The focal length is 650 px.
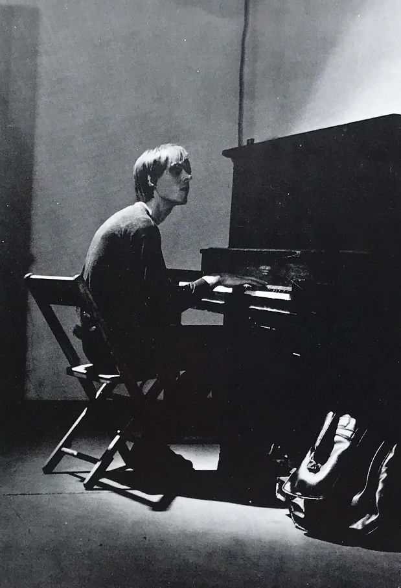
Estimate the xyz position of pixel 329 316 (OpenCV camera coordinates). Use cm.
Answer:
(58, 10, 291)

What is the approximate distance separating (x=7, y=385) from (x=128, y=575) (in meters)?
2.58

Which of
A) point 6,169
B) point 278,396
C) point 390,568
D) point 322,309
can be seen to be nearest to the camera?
point 390,568

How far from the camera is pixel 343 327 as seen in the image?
2.91m

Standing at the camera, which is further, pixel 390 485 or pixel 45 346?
pixel 45 346

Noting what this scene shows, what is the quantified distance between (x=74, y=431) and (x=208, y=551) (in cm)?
113

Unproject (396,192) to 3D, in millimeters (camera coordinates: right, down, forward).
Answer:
(889, -459, 2930)

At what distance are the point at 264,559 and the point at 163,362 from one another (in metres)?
1.13

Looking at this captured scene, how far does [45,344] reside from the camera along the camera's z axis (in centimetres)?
449

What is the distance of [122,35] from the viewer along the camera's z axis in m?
4.57

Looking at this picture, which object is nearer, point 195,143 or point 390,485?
point 390,485

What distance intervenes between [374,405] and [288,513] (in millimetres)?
590

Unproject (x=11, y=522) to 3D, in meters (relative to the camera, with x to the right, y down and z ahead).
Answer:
(-0.73, 0.88, 2.50)

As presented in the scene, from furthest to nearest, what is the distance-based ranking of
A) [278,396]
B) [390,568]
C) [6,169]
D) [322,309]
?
[6,169]
[278,396]
[322,309]
[390,568]

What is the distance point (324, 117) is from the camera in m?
4.45

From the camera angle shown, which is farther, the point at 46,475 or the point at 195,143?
the point at 195,143

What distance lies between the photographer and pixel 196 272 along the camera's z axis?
4062 millimetres

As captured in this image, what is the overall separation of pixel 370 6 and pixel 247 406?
260 cm

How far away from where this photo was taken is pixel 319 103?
4504 millimetres

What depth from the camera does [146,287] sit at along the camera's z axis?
3.13 meters

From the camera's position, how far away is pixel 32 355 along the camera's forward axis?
14.6 feet

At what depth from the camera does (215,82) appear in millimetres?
4836

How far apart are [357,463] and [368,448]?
0.24 ft
